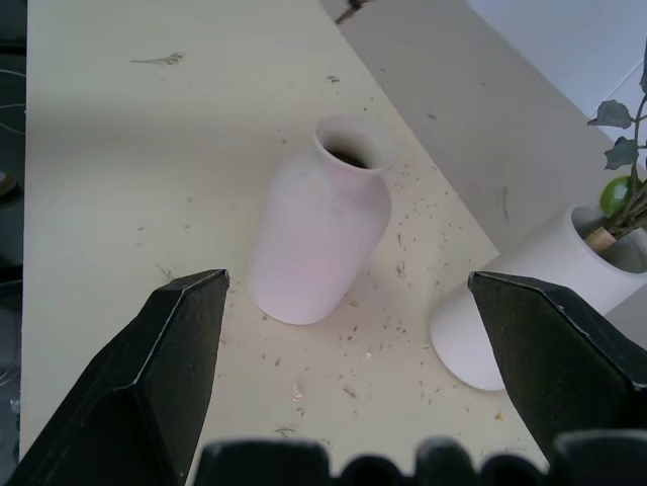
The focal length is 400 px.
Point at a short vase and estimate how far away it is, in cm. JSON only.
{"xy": [318, 223], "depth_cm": 21.8}
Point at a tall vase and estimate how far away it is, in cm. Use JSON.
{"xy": [546, 265], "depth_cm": 23.0}
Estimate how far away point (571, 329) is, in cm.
6.9
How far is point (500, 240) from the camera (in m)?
0.426
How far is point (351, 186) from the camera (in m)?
0.207
